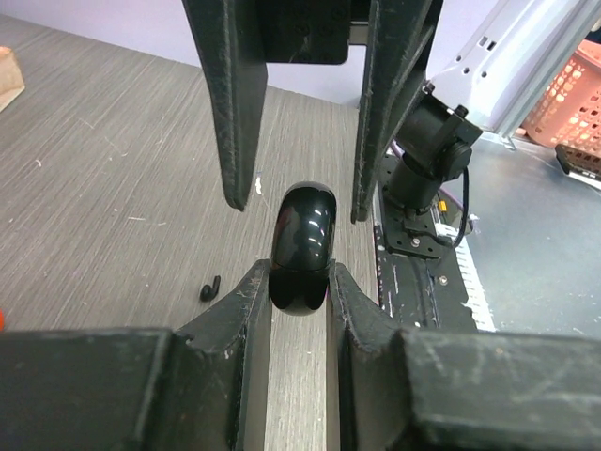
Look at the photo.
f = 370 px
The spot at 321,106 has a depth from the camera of 65.2 centimetres.
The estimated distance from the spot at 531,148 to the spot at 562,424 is 84.8 centimetres.
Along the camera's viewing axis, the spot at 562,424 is 3.0 centimetres out.
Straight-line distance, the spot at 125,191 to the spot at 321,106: 37.9 centimetres.
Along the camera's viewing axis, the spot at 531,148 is 73.3 centimetres out.
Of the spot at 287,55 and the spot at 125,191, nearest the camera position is the spot at 287,55.
